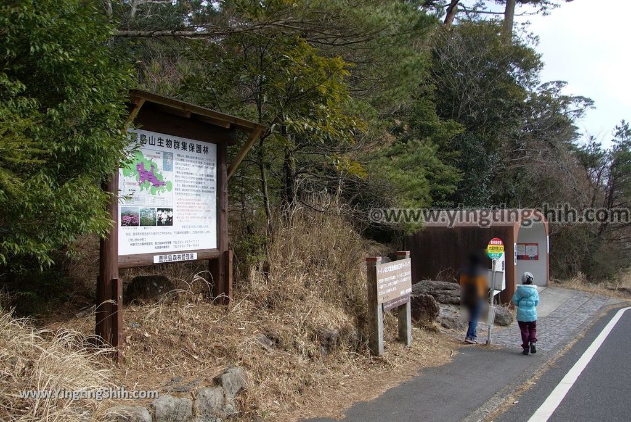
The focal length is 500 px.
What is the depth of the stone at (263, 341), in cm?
622.3
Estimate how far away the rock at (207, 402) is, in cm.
470.7
